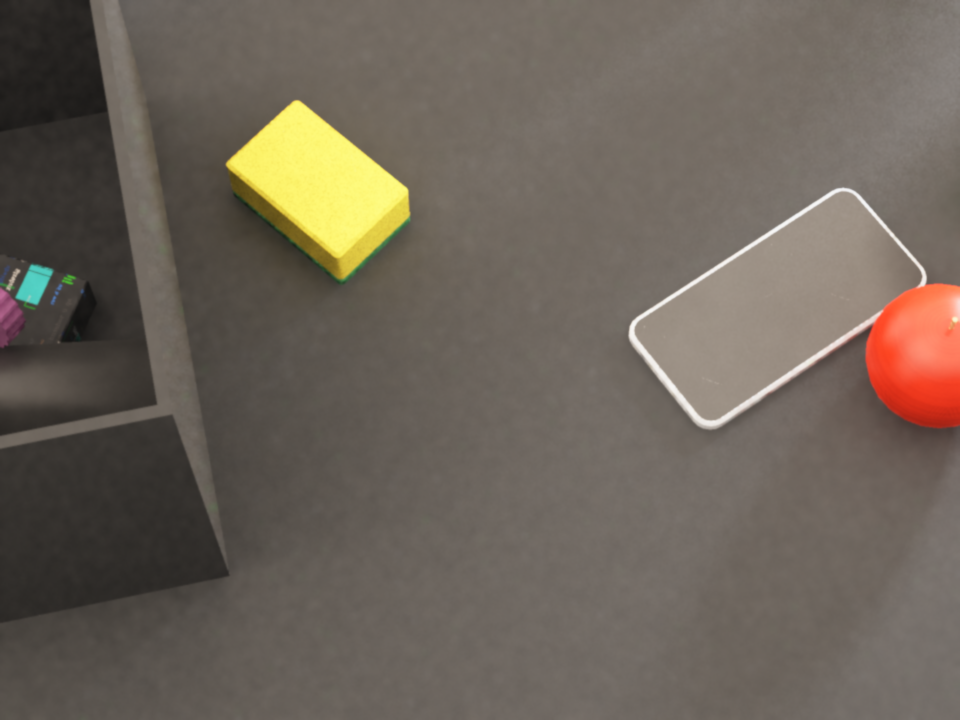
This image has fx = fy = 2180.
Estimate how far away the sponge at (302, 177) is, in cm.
122.7
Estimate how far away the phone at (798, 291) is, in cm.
127.4
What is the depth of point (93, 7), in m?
1.040
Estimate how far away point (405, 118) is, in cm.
126.7
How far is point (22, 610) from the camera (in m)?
1.133
